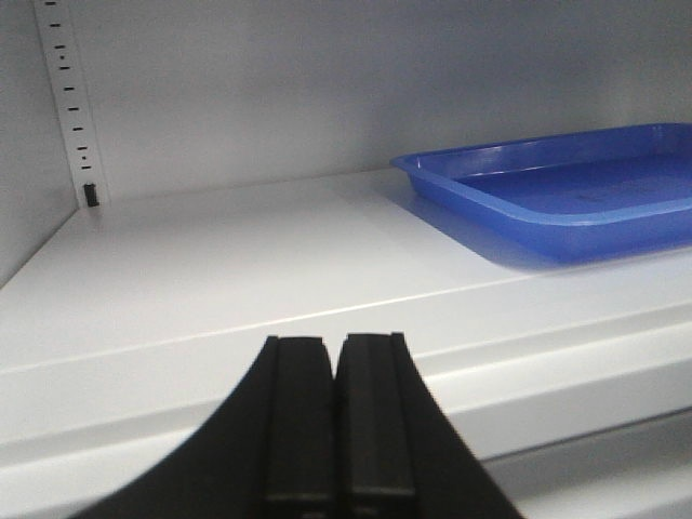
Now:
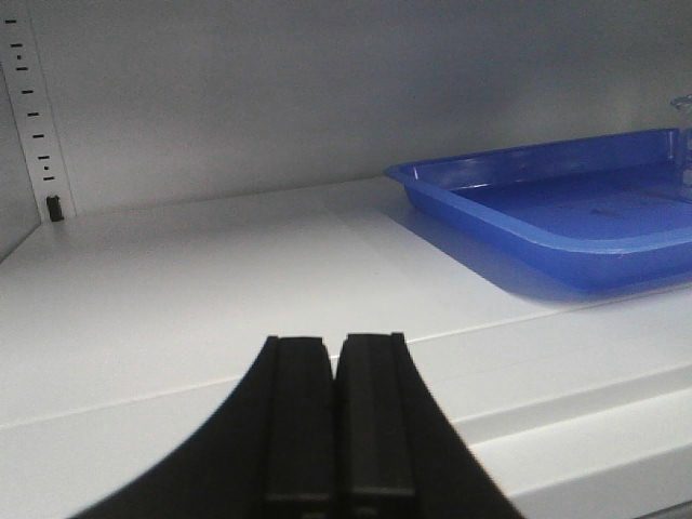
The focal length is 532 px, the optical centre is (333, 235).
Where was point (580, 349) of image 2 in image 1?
[545, 303]
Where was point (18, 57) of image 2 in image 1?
[62, 58]
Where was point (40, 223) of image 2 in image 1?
[78, 208]
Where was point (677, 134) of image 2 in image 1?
[666, 129]
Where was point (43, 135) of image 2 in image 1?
[82, 128]
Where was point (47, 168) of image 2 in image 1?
[84, 158]
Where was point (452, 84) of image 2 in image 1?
[456, 82]
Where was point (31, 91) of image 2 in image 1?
[73, 88]
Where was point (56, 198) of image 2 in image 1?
[92, 185]
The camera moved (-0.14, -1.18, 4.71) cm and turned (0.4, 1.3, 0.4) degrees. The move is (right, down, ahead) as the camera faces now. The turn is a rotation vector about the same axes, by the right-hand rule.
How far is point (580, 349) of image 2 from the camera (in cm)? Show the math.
In image 1: (545, 303)
Lens distortion: small
With the camera's turn undone = (545, 303) rotated by (-0.4, -1.3, -0.4) degrees = (532, 305)
Parallax in x = 532 − 580 = -48 px
Pixels from centre = 532 − 333 = 199 px
Depth = (focal length × move right − pixels from centre × move ahead) / parallax = (532 × (-0.14) − 199 × 4.71) / (-48) = (-74.48 − 937.29) / (-48) = -1011.77 / (-48) = 21.1 cm
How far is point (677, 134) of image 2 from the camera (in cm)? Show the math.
In image 1: (666, 129)
Lens distortion: small
With the camera's turn undone = (666, 129) rotated by (-0.4, -1.3, -0.4) degrees = (648, 132)
Parallax in x = 648 − 677 = -29 px
Pixels from centre = 648 − 333 = 315 px
Depth = (focal length × move right − pixels from centre × move ahead) / parallax = (532 × (-0.14) − 315 × 4.71) / (-29) = (-74.48 − 1483.65) / (-29) = -1558.13 / (-29) = 53.7 cm
